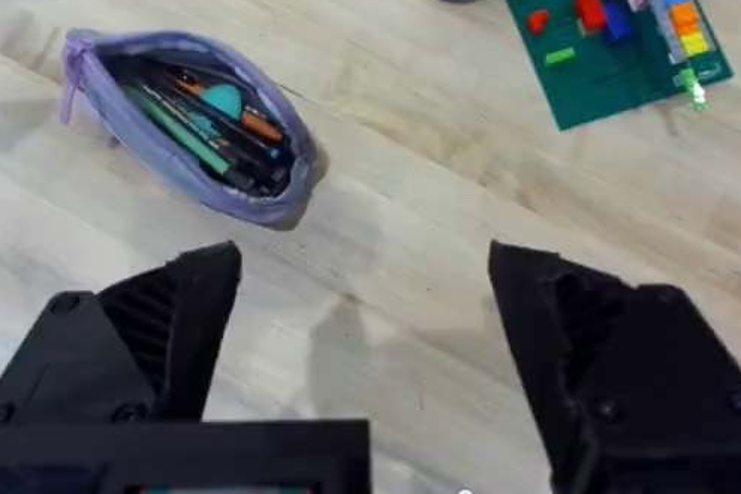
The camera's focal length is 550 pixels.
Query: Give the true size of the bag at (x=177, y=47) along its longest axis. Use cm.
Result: about 20 cm
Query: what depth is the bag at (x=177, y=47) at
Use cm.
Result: about 38 cm
